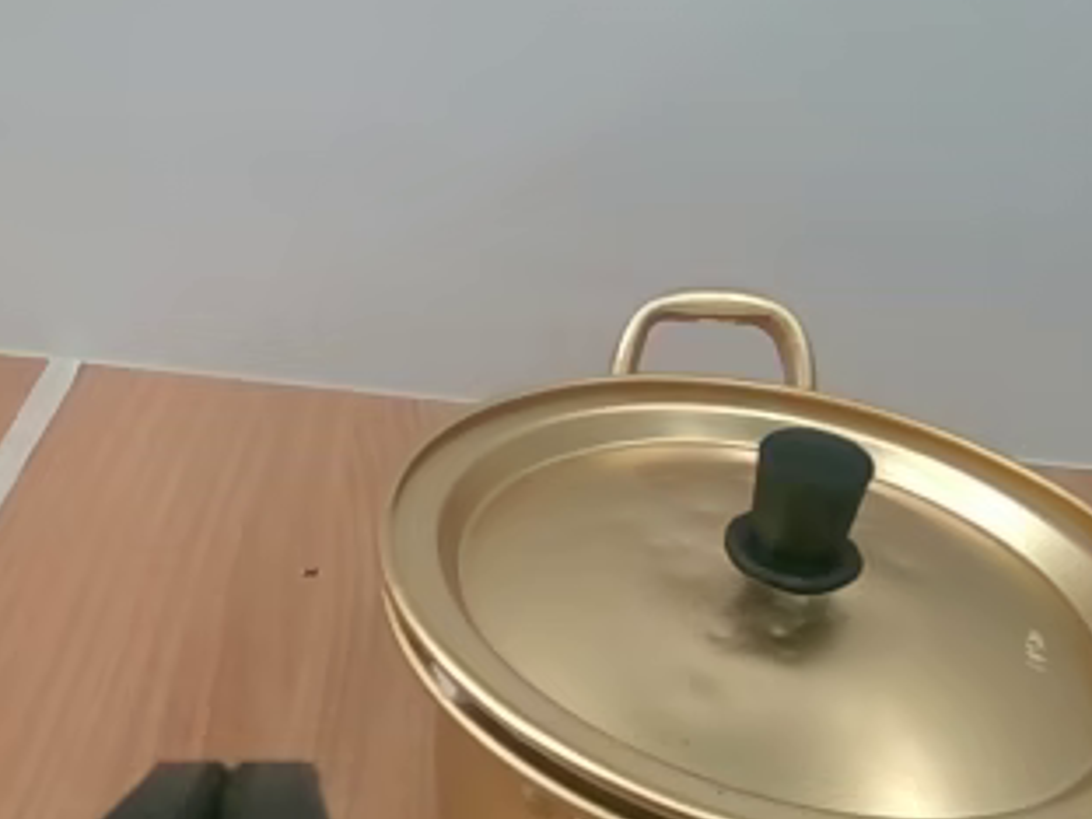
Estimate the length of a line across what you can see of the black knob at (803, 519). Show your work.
Real size ~ 3.2 cm
Endpoints: (780, 589), (831, 436)
Apparent size = sqrt((831 - 780)**2 + (589 - 436)**2) = 161 px
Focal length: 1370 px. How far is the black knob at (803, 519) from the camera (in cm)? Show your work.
Depth = focal length * real size / apparent size = 1370 * 3.2 / 161 = 27.2 cm
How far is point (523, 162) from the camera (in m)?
0.452
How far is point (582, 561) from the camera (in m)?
0.282
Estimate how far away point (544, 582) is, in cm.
27.6
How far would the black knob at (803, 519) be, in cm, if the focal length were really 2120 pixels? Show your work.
Depth = focal length * real size / apparent size = 2120 * 3.2 / 161 = 42.1 cm
